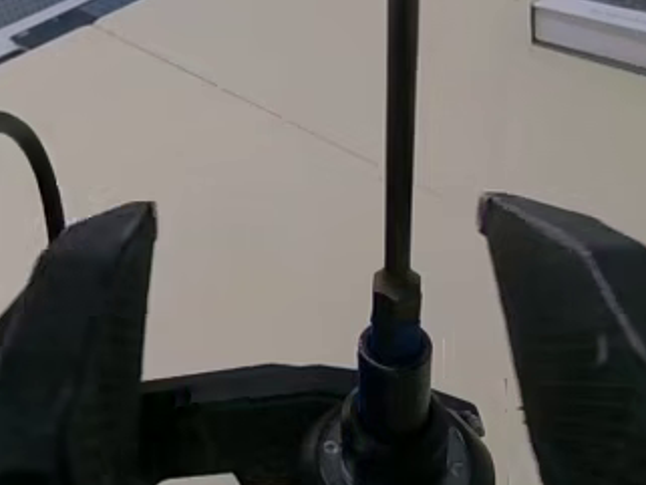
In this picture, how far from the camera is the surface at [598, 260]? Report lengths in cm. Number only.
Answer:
8.0
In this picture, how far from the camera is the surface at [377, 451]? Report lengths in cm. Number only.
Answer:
12.2
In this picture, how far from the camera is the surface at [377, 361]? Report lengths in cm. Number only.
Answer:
11.0
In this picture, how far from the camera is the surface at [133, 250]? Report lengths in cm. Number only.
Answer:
9.0
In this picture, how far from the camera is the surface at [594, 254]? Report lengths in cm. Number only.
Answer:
8.1
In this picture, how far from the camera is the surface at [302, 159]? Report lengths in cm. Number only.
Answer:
48.0
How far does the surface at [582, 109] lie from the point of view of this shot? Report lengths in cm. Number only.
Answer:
46.1
